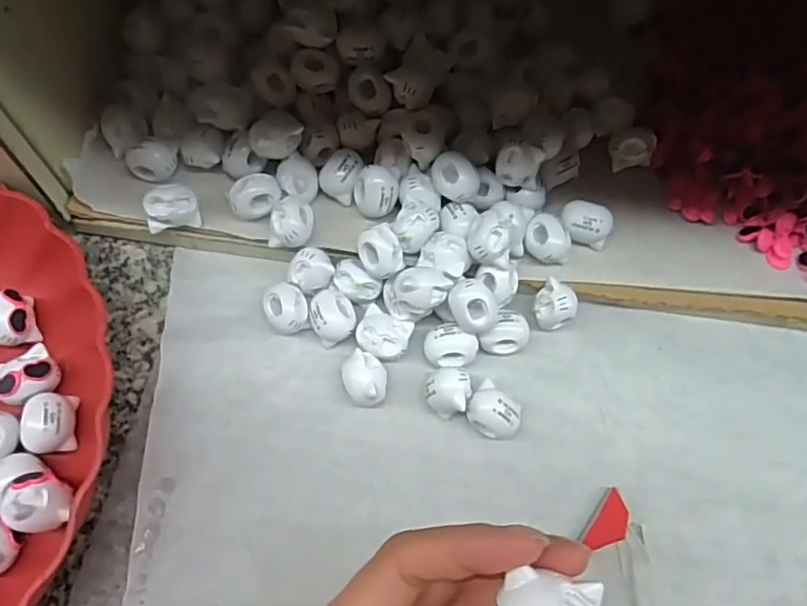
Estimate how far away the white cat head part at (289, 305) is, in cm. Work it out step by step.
Opposite edges: (285, 281), (285, 335)
True size: about 2.6 cm
Size in the image = 335 - 281 = 54 px
Focal length: about 600 px
Distance from the camera = focal length * true size / size in the image = 600 * 2.6 / 54 = 28.9 cm
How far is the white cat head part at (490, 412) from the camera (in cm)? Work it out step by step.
Opposite edges: (472, 394), (515, 432)
True size: about 2.7 cm
Size in the image = sqrt((515 - 472)^2 + (432 - 394)^2) = 57 px
Distance from the camera = focal length * true size / size in the image = 600 * 2.7 / 57 = 28.4 cm
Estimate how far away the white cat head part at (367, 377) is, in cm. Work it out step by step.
Opposite edges: (360, 348), (360, 406)
True size: about 2.7 cm
Size in the image = 406 - 348 = 58 px
Distance from the camera = focal length * true size / size in the image = 600 * 2.7 / 58 = 27.9 cm
